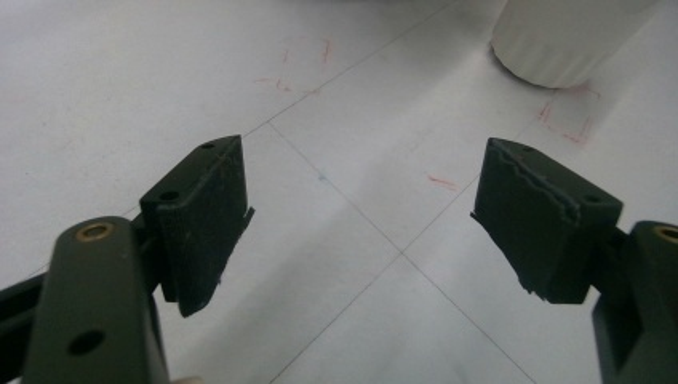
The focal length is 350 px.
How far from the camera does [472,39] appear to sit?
0.22 m

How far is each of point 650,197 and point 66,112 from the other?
291 mm

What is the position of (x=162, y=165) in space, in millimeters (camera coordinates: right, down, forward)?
(-82, -12, 160)

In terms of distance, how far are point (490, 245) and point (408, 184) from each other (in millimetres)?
45

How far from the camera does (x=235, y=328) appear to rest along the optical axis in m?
0.13

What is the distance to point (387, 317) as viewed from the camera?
136 millimetres

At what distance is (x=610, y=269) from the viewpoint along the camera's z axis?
0.229 ft

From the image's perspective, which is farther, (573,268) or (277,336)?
(277,336)

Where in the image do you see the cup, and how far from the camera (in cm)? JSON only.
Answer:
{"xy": [565, 39], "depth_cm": 16.9}

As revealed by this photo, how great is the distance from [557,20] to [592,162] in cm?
7.3

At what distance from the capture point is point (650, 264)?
6.0cm

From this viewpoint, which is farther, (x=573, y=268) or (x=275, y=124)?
(x=275, y=124)

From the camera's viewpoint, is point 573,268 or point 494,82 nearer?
point 573,268

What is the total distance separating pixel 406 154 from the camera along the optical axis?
0.17 m

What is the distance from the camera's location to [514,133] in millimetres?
185

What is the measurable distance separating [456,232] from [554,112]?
10.0 centimetres

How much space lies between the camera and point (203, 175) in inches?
3.32

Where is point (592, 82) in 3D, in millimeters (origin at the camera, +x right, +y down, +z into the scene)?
(151, -66, 205)
